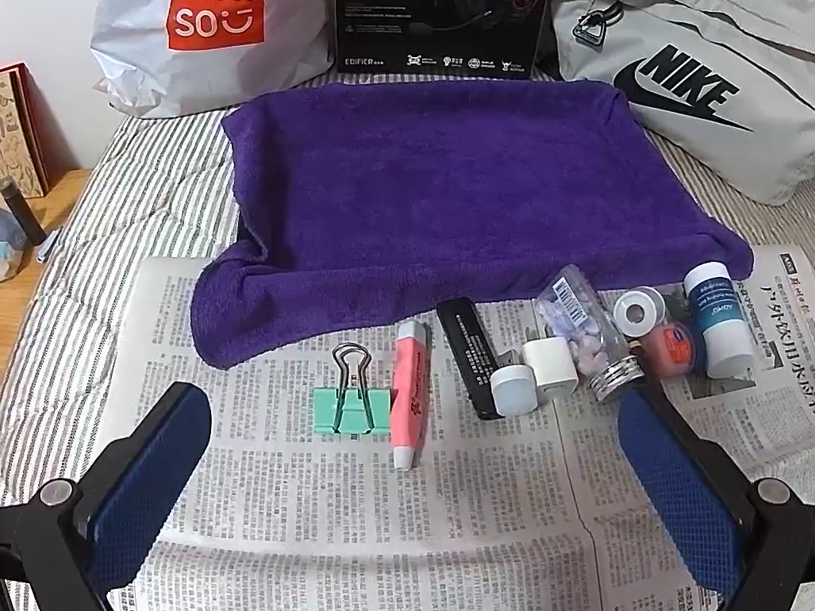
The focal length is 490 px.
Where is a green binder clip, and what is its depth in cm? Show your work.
Position in the image: (342, 411)
Opposite edges: (315, 389), (386, 389)
Size in the image = 386 - 315 = 71 px
True size: about 4.1 cm
Depth = focal length * true size / size in the image = 490 * 4.1 / 71 = 28.3 cm
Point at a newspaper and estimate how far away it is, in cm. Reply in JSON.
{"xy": [509, 579], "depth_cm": 18.9}
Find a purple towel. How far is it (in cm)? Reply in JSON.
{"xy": [382, 200], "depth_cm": 36.3}
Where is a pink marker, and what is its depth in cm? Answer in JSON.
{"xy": [408, 415], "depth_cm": 24.7}
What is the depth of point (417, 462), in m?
0.242
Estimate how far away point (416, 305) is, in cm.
29.7
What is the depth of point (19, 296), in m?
0.481
